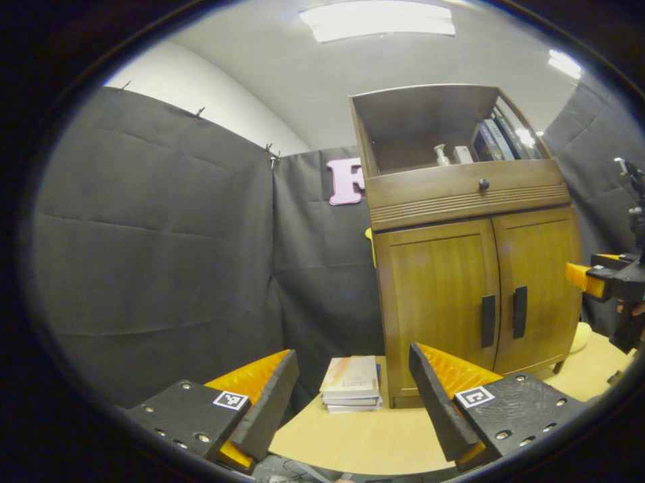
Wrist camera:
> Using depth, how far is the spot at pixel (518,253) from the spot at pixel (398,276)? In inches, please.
Roughly 9.3 in in a straight line.
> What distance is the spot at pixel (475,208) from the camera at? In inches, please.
The camera is 11.8 in from the spot at pixel (475,208).
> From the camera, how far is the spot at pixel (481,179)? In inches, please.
Its depth is about 11.7 in.
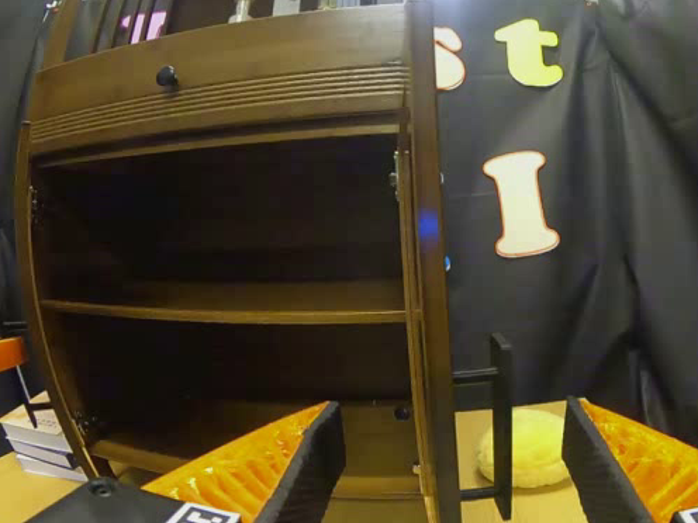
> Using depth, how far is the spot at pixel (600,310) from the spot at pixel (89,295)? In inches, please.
Roughly 47.9 in in a straight line.
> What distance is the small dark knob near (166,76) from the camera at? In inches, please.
The camera is 18.2 in from the small dark knob near (166,76).
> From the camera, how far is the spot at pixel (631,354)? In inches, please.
Its depth is about 39.4 in.
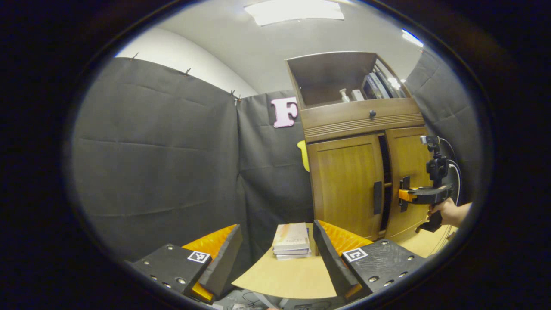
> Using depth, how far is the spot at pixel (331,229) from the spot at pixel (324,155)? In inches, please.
Roughly 11.2 in in a straight line.
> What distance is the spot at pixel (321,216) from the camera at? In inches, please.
The camera is 14.9 in from the spot at pixel (321,216).
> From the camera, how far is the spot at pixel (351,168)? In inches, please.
Its depth is about 13.9 in.
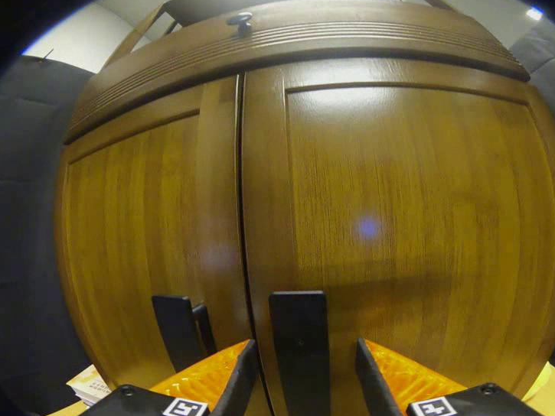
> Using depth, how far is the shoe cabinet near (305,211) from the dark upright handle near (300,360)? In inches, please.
Roughly 4.3 in in a straight line.
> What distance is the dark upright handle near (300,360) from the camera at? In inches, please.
The camera is 5.0 in from the dark upright handle near (300,360).
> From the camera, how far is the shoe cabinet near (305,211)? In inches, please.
Its depth is about 5.9 in.
